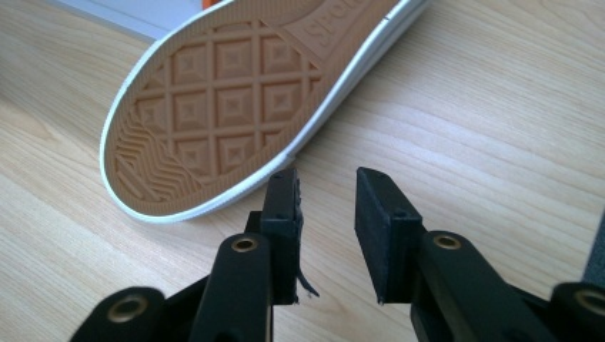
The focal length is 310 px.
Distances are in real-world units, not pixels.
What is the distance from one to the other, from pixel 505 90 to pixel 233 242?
0.198m

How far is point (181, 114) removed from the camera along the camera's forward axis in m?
0.159

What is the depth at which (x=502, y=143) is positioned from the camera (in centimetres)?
18.4

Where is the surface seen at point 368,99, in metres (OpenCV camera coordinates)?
(0.043, -0.047, 0.201)

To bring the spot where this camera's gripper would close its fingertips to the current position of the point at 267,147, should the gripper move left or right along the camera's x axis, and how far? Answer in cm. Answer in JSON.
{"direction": "left", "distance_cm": 2.6}

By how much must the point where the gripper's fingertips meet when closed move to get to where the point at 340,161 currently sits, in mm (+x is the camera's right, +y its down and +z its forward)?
(15, -12, 81)

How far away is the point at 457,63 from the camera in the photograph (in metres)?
0.200

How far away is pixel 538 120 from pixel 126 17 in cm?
28.9

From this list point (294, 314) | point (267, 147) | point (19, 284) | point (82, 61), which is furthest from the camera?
point (82, 61)

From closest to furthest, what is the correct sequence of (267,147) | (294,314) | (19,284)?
1. (267,147)
2. (294,314)
3. (19,284)

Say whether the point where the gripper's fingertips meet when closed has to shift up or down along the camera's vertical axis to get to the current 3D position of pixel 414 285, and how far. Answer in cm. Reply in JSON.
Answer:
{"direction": "down", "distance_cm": 2.2}

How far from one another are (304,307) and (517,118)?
169 mm

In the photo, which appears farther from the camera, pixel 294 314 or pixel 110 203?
pixel 110 203

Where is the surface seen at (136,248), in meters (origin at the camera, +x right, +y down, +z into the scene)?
(-0.104, 0.049, 0.194)

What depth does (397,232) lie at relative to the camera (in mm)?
74

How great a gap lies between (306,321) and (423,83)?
16.2cm

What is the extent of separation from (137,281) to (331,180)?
0.134 metres

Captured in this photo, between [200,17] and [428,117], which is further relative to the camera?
[428,117]

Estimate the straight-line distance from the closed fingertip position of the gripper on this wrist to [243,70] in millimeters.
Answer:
80

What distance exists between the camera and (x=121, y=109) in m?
0.166

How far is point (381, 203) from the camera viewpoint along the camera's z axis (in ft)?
0.268

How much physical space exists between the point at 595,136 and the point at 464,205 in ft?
0.284

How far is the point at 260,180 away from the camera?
6.02 inches

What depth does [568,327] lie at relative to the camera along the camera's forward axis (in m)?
0.054

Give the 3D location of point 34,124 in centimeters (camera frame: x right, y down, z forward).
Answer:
(-19.7, -3.4, 22.7)

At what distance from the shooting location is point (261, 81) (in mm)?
152

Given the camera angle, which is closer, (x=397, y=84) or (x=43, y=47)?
(x=397, y=84)
